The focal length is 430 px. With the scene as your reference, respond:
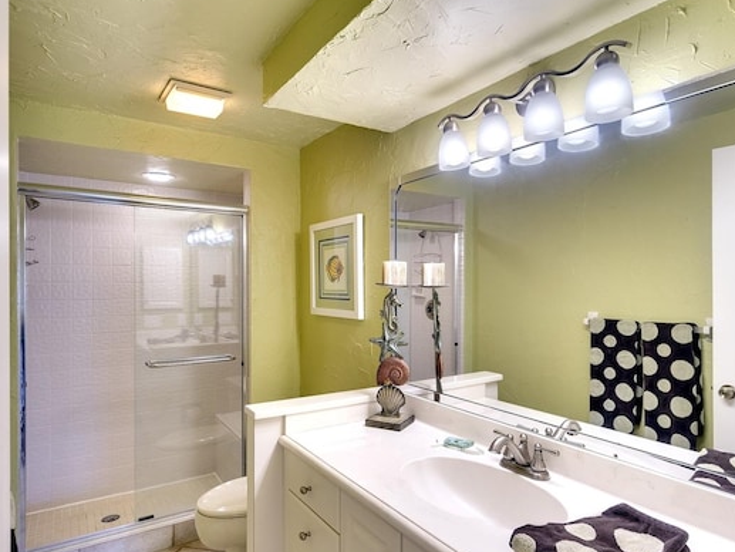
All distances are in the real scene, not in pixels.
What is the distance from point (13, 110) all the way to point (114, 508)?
7.56 feet

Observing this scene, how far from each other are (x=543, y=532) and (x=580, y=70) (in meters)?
1.19

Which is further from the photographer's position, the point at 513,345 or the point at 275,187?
the point at 275,187

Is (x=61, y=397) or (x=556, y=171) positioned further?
(x=61, y=397)

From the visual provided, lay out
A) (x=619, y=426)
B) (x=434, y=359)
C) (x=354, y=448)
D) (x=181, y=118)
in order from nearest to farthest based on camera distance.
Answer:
(x=619, y=426), (x=354, y=448), (x=434, y=359), (x=181, y=118)

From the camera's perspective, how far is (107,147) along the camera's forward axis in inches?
87.1

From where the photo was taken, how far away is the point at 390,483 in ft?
3.85

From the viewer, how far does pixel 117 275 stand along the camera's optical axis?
9.37ft

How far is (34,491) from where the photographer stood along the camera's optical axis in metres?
2.60

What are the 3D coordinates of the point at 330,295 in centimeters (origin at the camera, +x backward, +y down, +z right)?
(-240, 11, -21)

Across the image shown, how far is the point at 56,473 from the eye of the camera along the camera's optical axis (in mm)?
2696

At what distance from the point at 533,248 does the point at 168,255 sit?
7.41 feet

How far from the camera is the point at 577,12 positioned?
114cm

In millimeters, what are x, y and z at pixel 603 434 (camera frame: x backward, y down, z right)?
(-1196, 438, 649)

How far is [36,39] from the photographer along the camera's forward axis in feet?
5.01

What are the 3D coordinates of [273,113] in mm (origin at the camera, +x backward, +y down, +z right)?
(-2222, -837, -486)

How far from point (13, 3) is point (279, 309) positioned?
1.82m

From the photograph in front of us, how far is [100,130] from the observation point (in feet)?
7.18

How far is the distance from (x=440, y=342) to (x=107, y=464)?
2486 millimetres

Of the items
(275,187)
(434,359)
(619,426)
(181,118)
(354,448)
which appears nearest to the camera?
(619,426)

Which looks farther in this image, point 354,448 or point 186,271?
point 186,271

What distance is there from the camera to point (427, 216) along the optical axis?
71.1 inches

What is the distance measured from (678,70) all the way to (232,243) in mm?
2320
